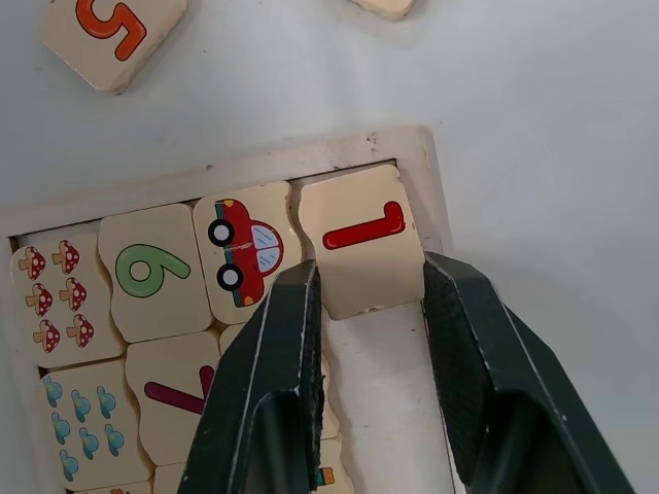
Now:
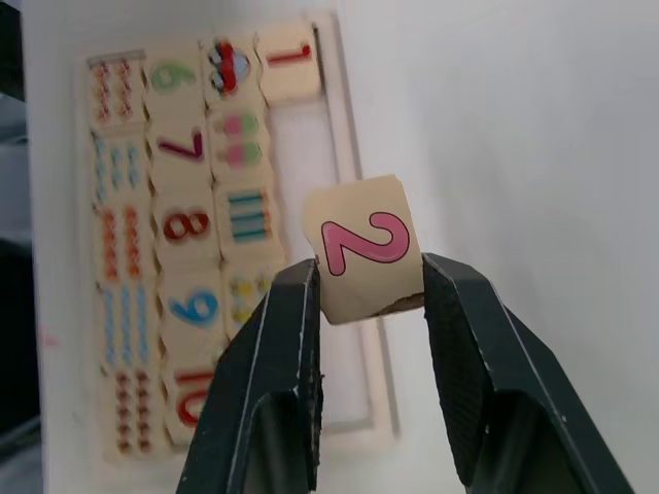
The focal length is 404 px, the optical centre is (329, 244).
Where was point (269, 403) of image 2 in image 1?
on the gripper
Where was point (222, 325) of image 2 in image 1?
out of view
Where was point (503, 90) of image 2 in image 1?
out of view
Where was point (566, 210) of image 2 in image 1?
out of view
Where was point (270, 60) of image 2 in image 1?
[320, 239]
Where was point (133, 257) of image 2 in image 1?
out of view
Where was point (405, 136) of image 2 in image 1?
hidden
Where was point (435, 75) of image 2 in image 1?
[615, 251]
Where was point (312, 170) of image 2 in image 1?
[403, 424]
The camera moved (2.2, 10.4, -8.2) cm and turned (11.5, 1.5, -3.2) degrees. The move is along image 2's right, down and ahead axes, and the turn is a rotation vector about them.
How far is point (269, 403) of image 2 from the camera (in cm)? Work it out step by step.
Same point in image 1: it moves with the camera, so can't triangulate
Depth ≈ 6.0 cm
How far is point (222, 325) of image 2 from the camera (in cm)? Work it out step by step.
Same point in image 1: out of view, so can't triangulate
Depth ≈ 17.2 cm
